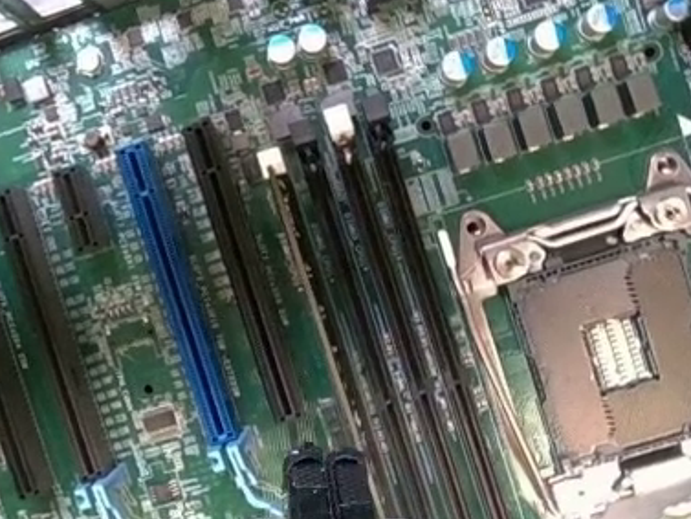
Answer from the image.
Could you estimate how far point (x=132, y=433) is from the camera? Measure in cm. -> 21.3 cm
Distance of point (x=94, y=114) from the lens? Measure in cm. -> 21.1 cm
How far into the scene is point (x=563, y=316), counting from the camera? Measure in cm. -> 21.3 cm
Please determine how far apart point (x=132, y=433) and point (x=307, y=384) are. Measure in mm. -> 55 mm
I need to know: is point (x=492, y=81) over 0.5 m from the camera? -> nope
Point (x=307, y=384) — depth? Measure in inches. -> 8.4 in
